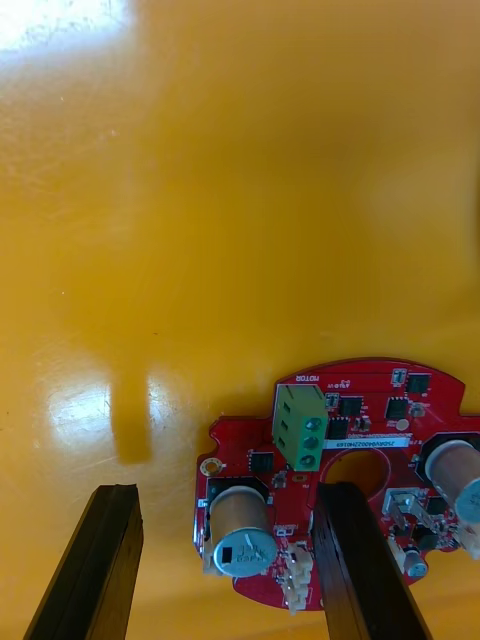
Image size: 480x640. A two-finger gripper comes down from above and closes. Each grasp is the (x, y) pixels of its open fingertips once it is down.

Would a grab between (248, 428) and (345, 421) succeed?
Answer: Yes

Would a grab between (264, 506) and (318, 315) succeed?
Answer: No

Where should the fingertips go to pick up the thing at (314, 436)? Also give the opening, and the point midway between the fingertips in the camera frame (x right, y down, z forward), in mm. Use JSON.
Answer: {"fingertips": [[238, 414], [352, 423]], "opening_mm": 31, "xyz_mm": [17, 28, 101]}

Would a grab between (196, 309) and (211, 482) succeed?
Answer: No

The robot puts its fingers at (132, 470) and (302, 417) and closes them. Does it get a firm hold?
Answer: No

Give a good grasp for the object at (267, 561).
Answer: [[171, 524], [307, 499]]

